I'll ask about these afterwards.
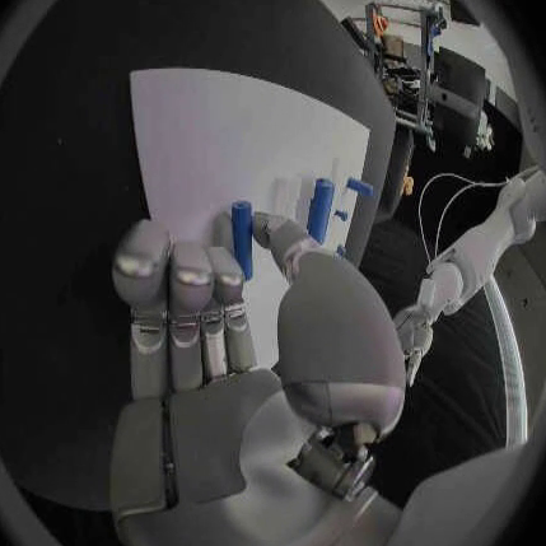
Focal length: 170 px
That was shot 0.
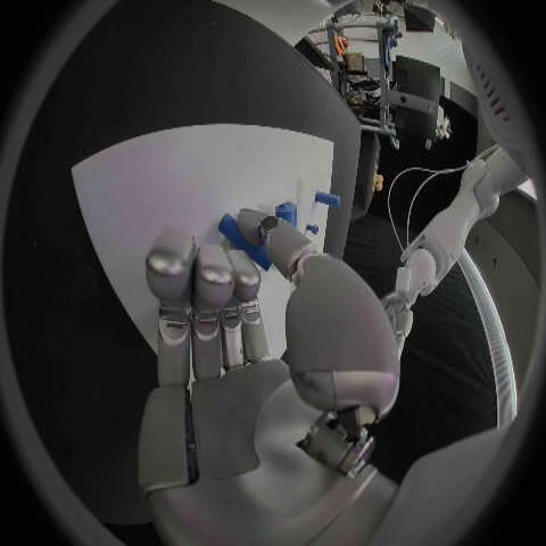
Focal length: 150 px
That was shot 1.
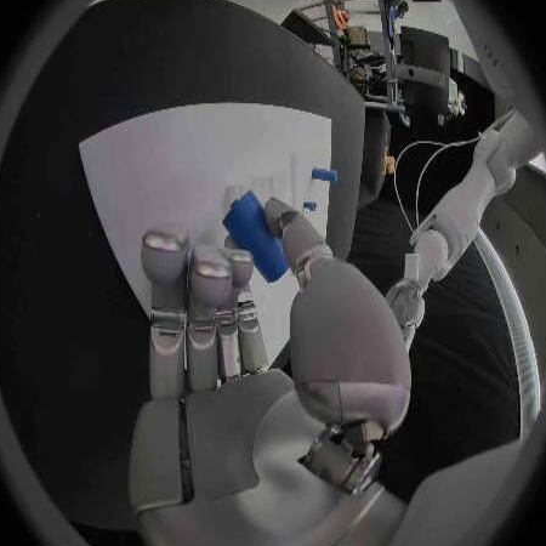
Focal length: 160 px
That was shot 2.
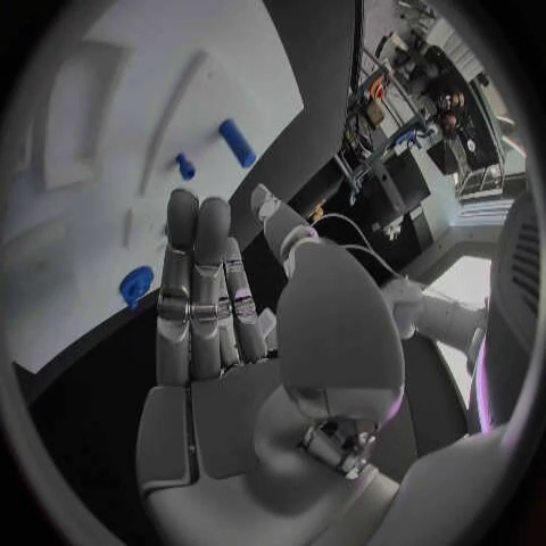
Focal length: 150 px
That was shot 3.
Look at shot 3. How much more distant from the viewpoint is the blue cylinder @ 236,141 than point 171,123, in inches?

1.3

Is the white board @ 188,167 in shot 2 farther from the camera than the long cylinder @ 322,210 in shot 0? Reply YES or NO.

NO

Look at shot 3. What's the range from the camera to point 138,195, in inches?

4.1

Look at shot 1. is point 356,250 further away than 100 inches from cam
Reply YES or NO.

NO

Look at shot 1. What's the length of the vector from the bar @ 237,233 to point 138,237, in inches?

3.1

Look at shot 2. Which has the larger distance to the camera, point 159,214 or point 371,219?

point 371,219

